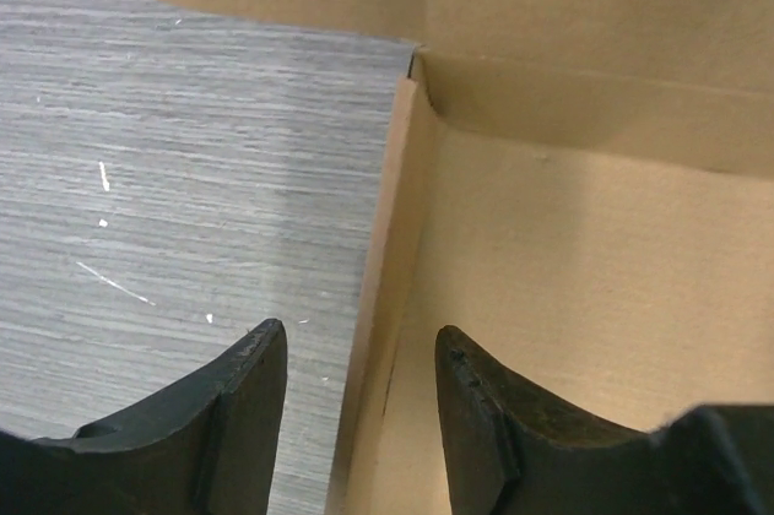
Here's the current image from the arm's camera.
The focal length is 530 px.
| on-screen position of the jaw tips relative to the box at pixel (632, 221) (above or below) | below |
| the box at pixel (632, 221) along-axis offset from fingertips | 3.6 cm |
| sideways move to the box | 8.5 cm to the right |
